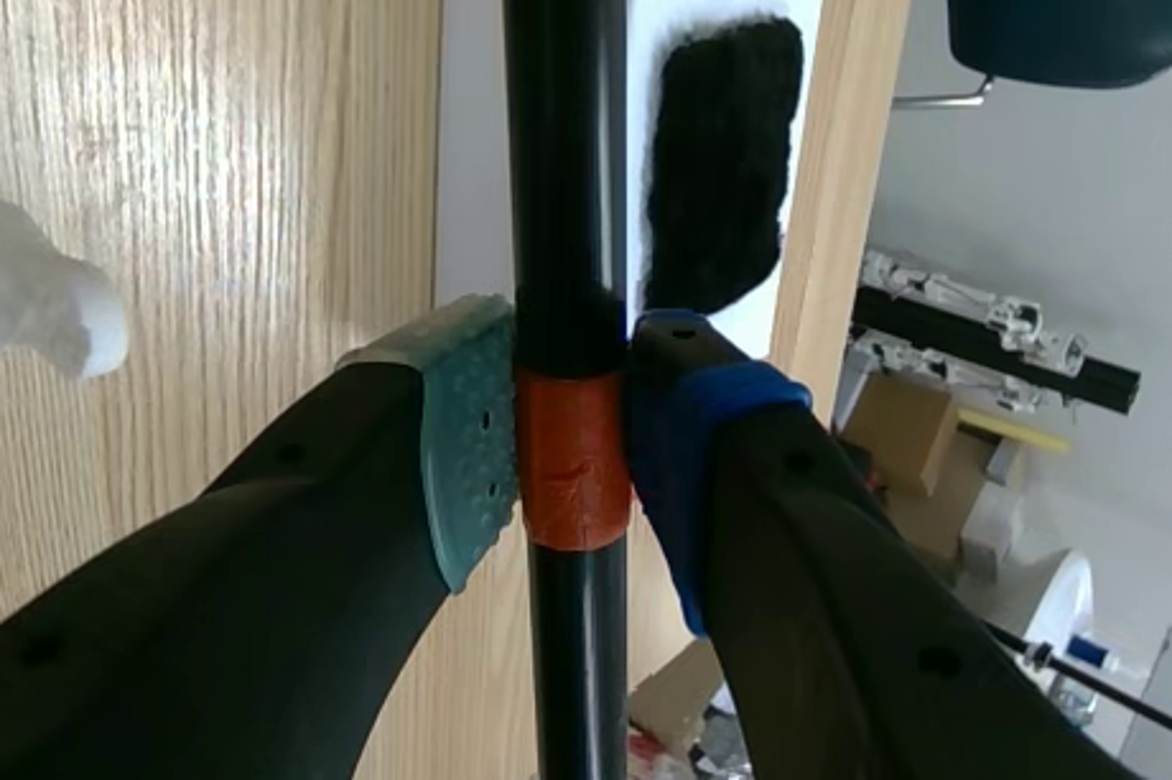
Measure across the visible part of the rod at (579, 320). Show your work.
Physical span ~ 1.2 cm
Edge pixels: (517, 321), (621, 320)
Span in pixels = sqrt((621 - 517)**2 + (321 - 320)**2) = 104 px
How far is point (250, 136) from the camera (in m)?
0.277
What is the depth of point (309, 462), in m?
0.085
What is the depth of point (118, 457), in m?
0.276
